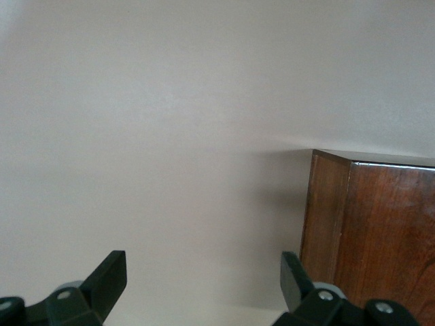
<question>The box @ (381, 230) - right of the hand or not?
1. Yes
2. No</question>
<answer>1. Yes</answer>
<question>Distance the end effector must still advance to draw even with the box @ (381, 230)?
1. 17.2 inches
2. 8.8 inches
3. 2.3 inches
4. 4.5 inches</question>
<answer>2. 8.8 inches</answer>
